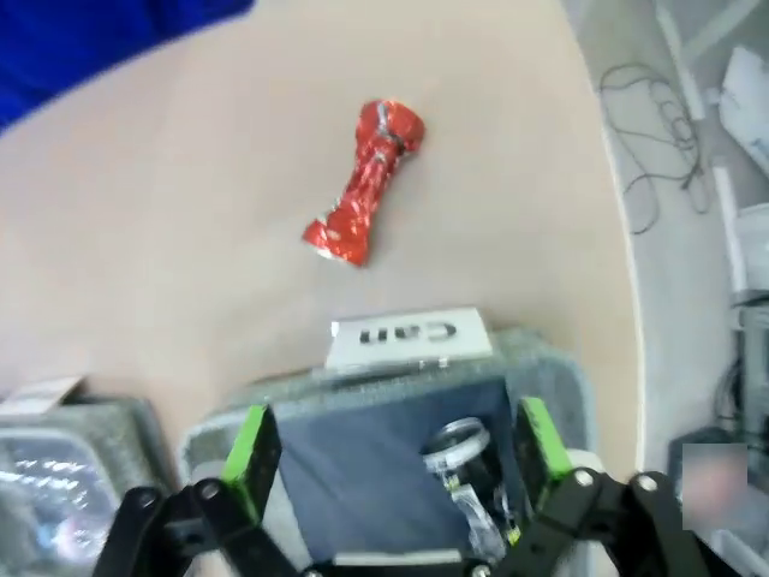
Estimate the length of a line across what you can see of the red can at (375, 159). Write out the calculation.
Physical size ≈ 12.1 cm
Opposite edges: (330, 257), (402, 103)
Apparent size = √((402 − 330)² + (257 − 103)²) = 170 px
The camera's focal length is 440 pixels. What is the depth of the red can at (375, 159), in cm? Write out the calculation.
Distance from the camera = focal length × physical size ÷ apparent size = 440 × 12.1 ÷ 170 = 31.3 cm
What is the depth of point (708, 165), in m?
1.119
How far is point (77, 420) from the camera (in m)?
0.300
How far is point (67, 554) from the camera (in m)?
0.365
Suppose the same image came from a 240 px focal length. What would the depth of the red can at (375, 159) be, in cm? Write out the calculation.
Distance from the camera = focal length × physical size ÷ apparent size = 240 × 12.1 ÷ 170 = 17.1 cm
